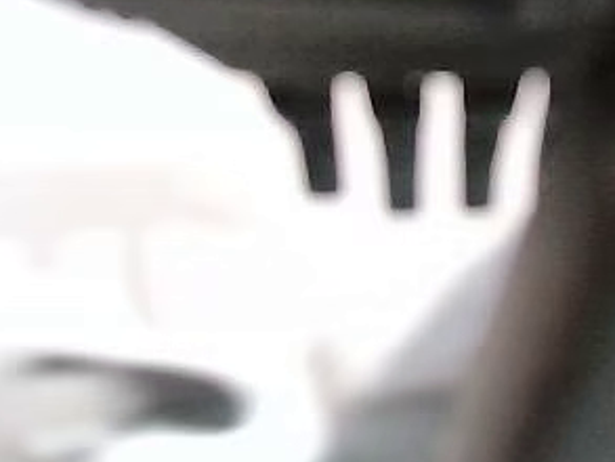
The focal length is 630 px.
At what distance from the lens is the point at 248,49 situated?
0.075m

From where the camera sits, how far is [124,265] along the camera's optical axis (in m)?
0.532

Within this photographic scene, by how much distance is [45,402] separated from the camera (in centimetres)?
50.7

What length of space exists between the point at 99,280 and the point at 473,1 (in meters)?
0.503

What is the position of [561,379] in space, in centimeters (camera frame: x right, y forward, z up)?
(2.7, 6.3, -1.6)

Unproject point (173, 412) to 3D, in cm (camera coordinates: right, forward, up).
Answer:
(-10.0, 51.7, -14.1)

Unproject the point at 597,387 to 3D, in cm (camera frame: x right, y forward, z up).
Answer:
(2.9, 5.9, -1.6)

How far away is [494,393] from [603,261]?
37mm

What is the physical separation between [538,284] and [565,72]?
0.076ft

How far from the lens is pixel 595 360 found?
2.26 inches

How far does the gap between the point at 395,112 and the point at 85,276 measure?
17.61 inches

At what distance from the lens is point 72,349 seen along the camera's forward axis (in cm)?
51.4

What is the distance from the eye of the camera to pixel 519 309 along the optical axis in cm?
7.4

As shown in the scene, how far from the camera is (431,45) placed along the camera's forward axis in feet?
0.212

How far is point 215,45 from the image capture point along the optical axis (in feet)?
0.245

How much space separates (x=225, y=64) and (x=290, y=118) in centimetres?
3.9

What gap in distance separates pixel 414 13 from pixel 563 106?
2.0 cm

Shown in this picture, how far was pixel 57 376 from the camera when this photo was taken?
51.0cm
